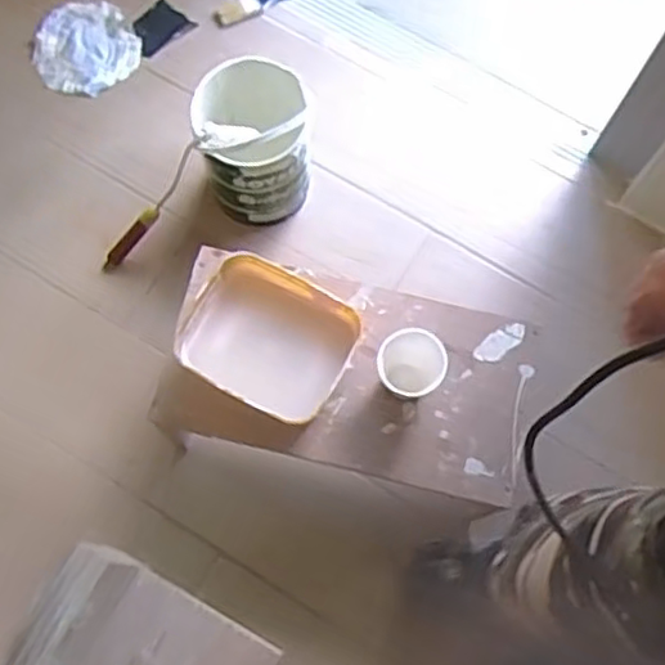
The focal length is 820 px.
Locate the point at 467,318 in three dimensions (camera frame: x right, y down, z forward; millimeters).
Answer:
(169, -18, 1026)

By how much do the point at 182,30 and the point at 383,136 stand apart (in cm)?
39.9

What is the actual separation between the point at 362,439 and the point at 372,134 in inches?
23.53

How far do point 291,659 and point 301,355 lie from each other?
1.473ft

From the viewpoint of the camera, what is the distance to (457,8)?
1534 millimetres

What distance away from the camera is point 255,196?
1.203 meters

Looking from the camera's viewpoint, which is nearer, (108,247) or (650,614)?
(650,614)

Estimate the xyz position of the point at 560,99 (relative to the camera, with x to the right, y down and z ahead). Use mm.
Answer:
(413, -422, 1487)

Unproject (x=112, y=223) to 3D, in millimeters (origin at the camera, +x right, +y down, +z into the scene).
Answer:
(-351, -174, 1310)

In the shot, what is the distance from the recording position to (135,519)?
1.199m

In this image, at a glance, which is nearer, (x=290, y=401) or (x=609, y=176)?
(x=290, y=401)

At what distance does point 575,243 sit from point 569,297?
94 mm

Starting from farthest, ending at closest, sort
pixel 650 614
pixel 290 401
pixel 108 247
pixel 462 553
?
1. pixel 108 247
2. pixel 462 553
3. pixel 290 401
4. pixel 650 614

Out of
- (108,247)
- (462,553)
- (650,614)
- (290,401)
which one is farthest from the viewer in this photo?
(108,247)

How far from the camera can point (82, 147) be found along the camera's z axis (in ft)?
4.442

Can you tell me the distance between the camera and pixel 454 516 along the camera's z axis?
116.8cm

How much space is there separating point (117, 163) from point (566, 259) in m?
0.743

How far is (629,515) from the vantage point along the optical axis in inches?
23.20

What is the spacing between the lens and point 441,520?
116.9 cm

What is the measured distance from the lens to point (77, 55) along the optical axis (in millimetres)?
1388

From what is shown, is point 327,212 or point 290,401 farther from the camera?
point 327,212

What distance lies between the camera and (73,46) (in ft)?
4.559

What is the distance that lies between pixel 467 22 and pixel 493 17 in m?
0.050
